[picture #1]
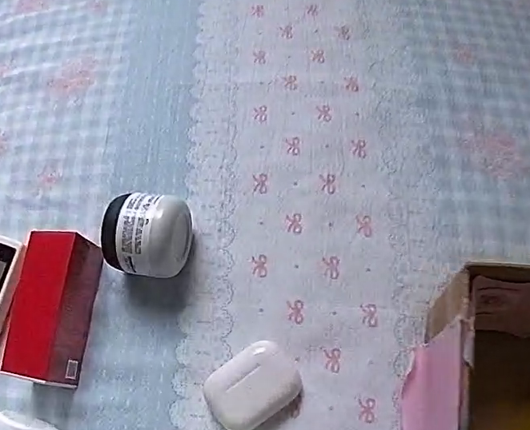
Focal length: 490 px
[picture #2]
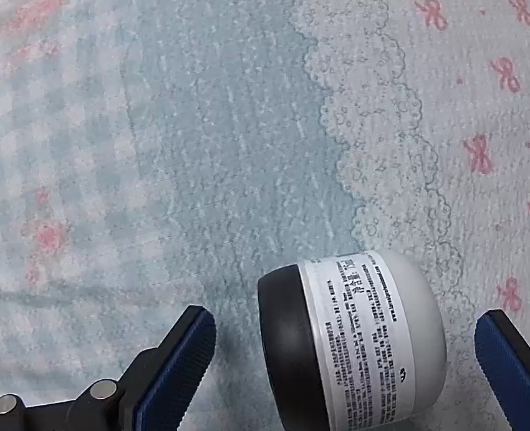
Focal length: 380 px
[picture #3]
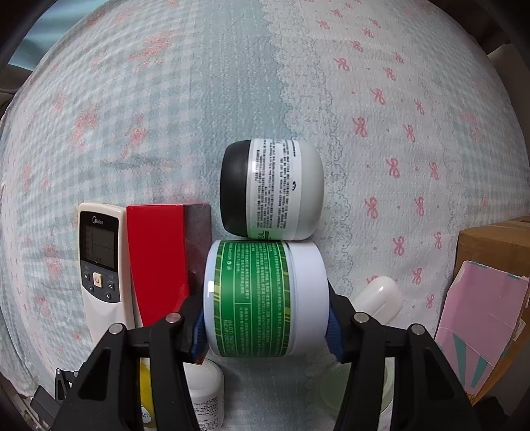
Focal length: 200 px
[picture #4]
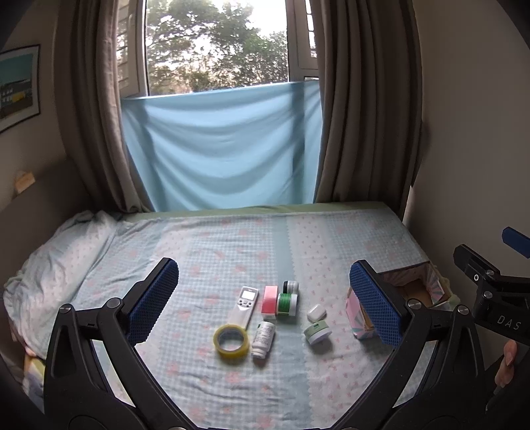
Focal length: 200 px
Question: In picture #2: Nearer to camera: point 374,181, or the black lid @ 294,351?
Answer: black lid @ 294,351

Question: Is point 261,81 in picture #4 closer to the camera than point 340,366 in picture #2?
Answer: No.

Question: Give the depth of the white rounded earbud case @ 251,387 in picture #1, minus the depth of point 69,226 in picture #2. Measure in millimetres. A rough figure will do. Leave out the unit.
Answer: 145

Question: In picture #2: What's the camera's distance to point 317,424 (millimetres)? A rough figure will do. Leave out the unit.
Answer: 93

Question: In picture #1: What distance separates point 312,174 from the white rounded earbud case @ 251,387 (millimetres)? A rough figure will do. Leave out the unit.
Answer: 152

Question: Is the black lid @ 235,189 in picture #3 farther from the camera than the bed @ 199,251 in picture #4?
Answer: No.

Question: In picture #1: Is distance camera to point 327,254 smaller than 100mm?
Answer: No.

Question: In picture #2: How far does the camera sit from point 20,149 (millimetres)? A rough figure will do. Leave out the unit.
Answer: 146

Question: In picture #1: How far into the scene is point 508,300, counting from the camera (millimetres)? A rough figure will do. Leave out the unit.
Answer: 238

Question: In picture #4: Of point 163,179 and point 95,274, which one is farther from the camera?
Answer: point 163,179

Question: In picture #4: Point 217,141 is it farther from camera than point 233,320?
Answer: Yes.

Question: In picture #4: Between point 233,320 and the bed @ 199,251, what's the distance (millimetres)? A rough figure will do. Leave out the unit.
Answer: 386

